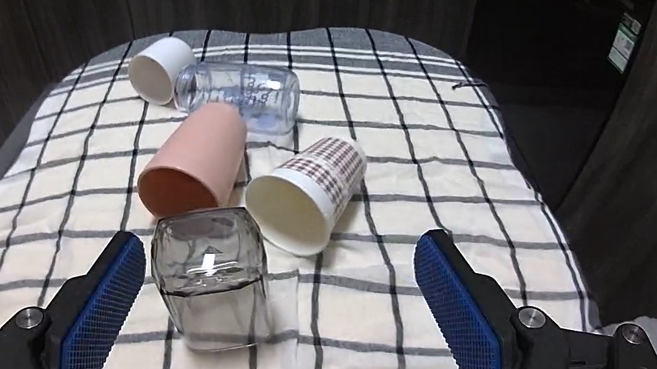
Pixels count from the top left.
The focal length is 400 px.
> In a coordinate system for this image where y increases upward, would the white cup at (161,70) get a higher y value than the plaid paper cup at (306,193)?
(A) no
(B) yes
(B)
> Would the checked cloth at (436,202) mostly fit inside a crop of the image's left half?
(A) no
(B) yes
(A)
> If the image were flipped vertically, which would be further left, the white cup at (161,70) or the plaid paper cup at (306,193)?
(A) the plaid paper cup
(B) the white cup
(B)
